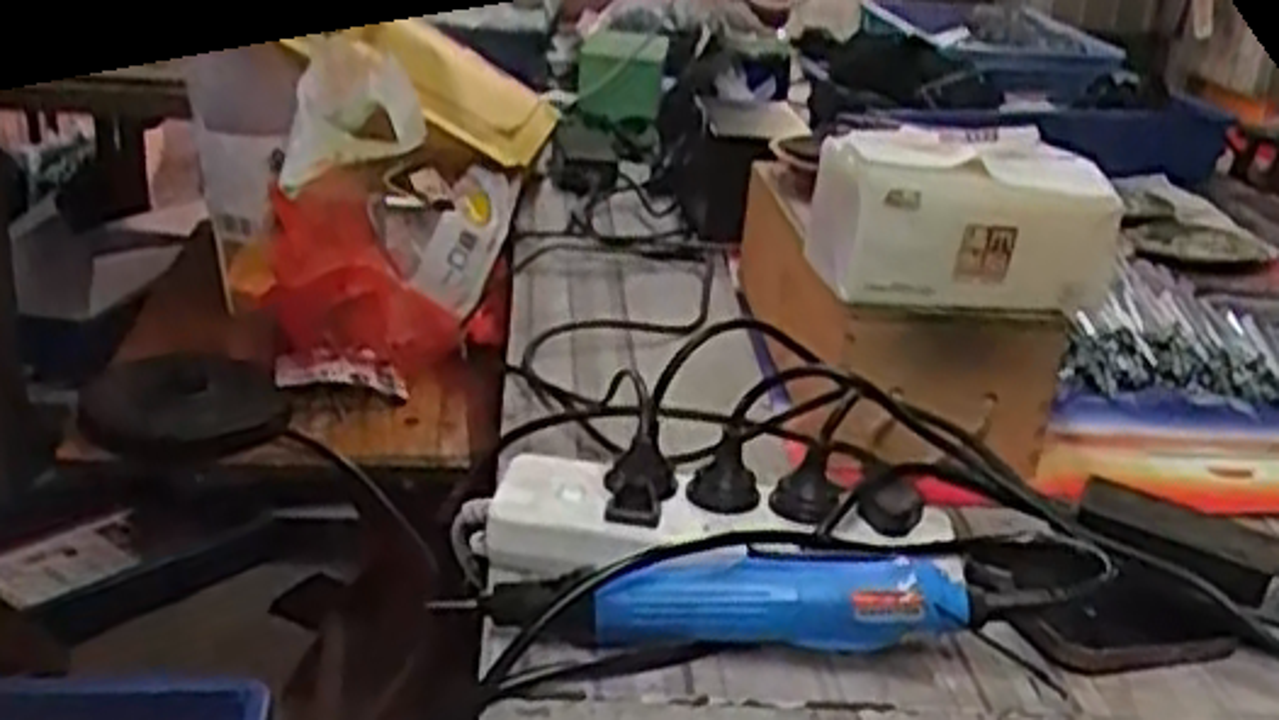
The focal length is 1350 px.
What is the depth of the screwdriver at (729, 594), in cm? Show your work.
Edge pixels: (493, 594), (968, 604)
Real span across the line of sight ≈ 21.1 cm
Span in the image = √((968 - 493)² + (604 - 594)²) = 475 px
Distance from the camera = focal length × real span / span in the image = 1350 × 21.1 / 475 = 60.0 cm
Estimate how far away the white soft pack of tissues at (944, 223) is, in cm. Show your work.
Edge pixels: (808, 211), (1120, 230)
Real span across the line of sight ≈ 17.5 cm
Span in the image = √((1120 - 808)² + (230 - 211)²) = 313 px
Distance from the camera = focal length × real span / span in the image = 1350 × 17.5 / 313 = 75.5 cm
